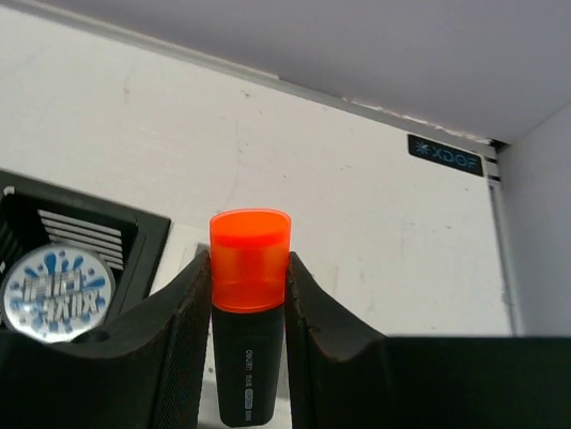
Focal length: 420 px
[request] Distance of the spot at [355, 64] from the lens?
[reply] 51.0 cm.
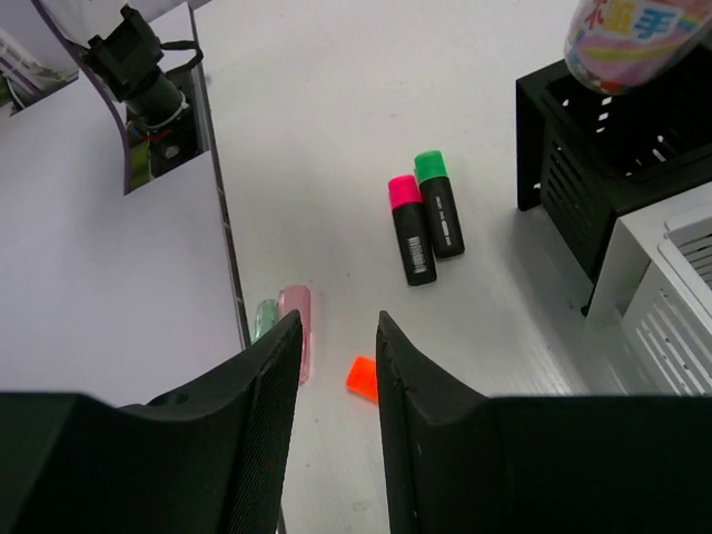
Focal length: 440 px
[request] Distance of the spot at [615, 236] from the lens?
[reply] 20.6 cm.
